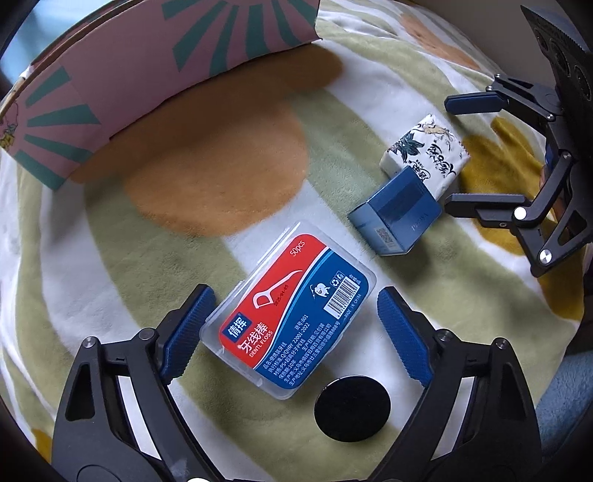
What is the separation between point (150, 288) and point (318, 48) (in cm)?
24.9

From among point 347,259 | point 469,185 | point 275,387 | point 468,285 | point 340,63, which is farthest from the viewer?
point 340,63

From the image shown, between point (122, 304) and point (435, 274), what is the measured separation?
0.613ft

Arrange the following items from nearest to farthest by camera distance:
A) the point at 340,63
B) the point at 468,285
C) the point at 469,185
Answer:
the point at 468,285 → the point at 469,185 → the point at 340,63

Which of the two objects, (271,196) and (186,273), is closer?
(186,273)

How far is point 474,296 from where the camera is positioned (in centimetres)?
11.7

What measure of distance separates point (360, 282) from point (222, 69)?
188 mm

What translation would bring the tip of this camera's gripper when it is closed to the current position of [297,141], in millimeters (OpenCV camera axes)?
(0, -92, 11)

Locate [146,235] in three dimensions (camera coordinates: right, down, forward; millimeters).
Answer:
(-84, 4, 107)

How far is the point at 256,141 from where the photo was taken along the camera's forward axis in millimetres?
137

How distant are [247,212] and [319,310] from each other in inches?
2.56

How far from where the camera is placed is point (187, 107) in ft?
0.46

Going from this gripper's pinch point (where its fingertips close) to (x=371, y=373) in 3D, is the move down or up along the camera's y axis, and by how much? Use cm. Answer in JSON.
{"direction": "down", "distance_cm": 4.5}

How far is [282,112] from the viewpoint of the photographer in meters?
0.15

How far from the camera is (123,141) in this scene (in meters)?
0.12

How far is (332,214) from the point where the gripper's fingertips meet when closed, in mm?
47

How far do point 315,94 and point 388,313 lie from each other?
0.519 ft

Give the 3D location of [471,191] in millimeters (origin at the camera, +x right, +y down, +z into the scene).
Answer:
(140, -30, 143)

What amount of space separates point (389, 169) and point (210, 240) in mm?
117

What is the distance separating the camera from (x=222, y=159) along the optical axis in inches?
5.10

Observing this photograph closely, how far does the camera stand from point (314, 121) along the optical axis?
148 mm

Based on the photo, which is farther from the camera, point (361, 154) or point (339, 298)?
point (361, 154)

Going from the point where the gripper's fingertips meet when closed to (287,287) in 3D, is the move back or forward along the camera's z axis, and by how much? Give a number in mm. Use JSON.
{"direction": "back", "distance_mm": 39}

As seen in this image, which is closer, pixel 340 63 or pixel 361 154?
pixel 361 154

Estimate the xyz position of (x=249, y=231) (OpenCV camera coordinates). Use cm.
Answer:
(-2.5, 0.1, 12.1)

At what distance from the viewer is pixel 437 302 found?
0.12 m

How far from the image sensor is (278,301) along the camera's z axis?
3.50 inches
